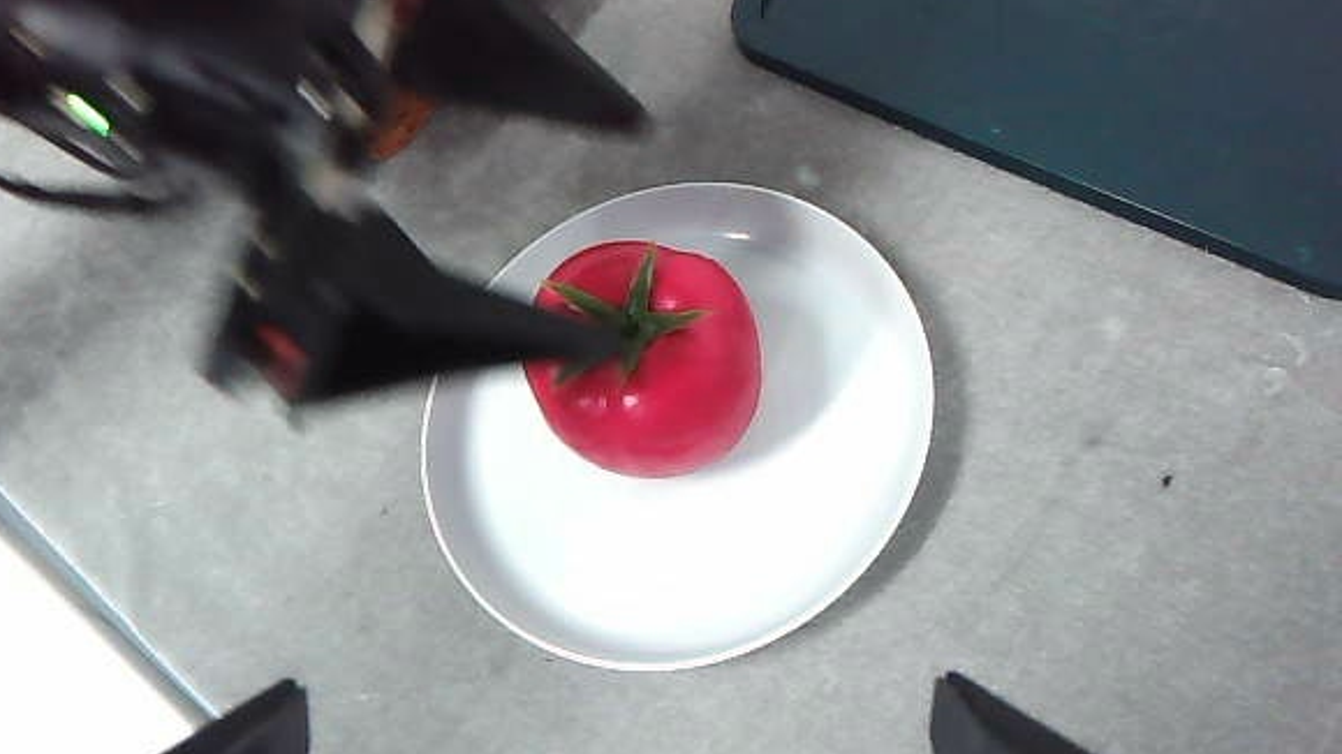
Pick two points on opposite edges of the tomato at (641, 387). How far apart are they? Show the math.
Real size ≈ 7.4 cm
Endpoints: (628, 475), (664, 247)
Size in the image = √((664 − 628)² + (475 − 247)²) = 231 px
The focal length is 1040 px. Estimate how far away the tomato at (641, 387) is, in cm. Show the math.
Depth = focal length × real size / size in the image = 1040 × 7.4 / 231 = 33.3 cm
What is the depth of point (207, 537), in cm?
43.2
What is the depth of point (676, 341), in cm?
31.7
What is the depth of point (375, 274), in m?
0.240
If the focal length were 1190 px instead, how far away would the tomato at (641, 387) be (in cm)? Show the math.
Depth = focal length × real size / size in the image = 1190 × 7.4 / 231 = 38.1 cm
